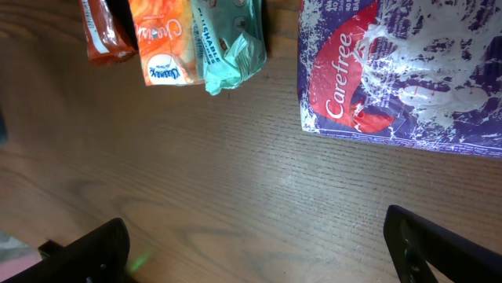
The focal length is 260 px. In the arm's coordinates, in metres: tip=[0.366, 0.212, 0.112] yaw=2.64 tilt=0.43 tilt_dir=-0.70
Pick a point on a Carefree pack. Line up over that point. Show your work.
Carefree pack: at (409, 71)
Going straight down, the gripper lands at: (313, 138)
Offset right in the image: about 0.048 m
Offset up in the image: about 0.056 m
Image right, in the arm's axes = (cos(yaw), sin(yaw)) = (cos(2.64), sin(2.64)) = (-0.877, 0.481)
Image up, in the arm's axes = (-sin(yaw), cos(yaw)) = (-0.481, -0.877)
Move = offset right * image right + offset up * image up = 0.048 * (-0.877, 0.481) + 0.056 * (-0.481, -0.877) = (-0.069, -0.026) m
Target = tip + move = (0.366, 0.212) + (-0.069, -0.026) = (0.297, 0.186) m
Distance to move = sqrt((-0.069)^2 + (-0.026)^2) = 0.074 m
Lined up to begin with (within 0.02 m)? 0.074 >= 0.02, so no
